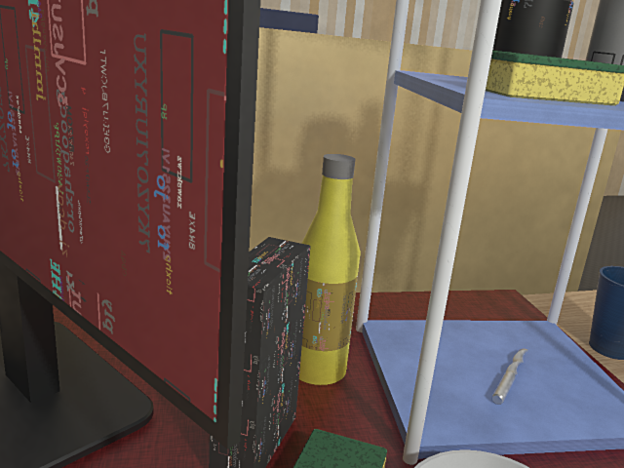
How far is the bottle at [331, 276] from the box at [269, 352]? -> 13.4 cm
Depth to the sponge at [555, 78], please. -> 40.5 cm
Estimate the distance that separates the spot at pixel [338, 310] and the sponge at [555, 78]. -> 28.4 cm
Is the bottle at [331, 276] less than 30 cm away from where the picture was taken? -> no
